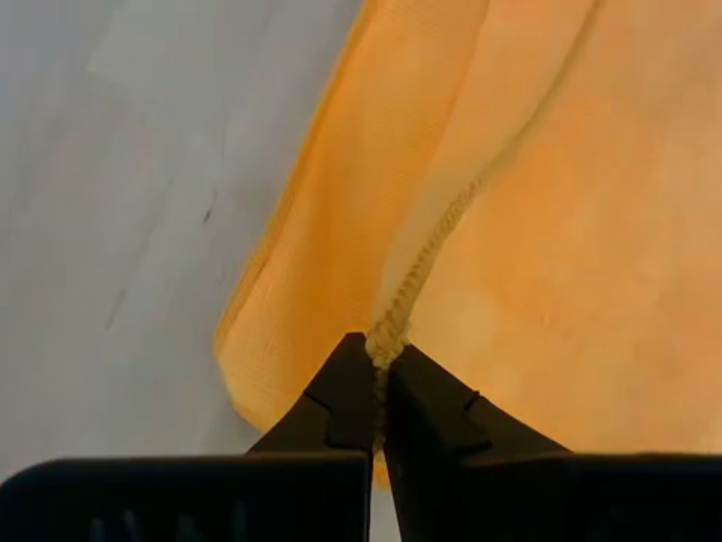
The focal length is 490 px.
| the surface at (501,274) camera distance | 183 millimeters |
| the surface at (635,23) depth | 198 millimeters |
| the surface at (348,246) depth from viewpoint | 173 millimeters |
| camera depth of the surface at (91,119) | 166 millimeters |
